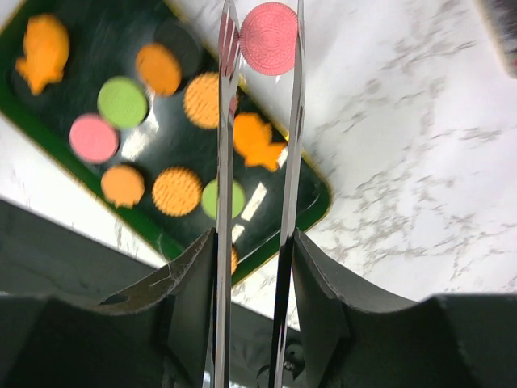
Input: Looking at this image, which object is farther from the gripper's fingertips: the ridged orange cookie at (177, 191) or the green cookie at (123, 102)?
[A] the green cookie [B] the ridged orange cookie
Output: A
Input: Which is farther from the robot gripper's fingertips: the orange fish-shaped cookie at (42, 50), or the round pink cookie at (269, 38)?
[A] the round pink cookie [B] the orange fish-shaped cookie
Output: B
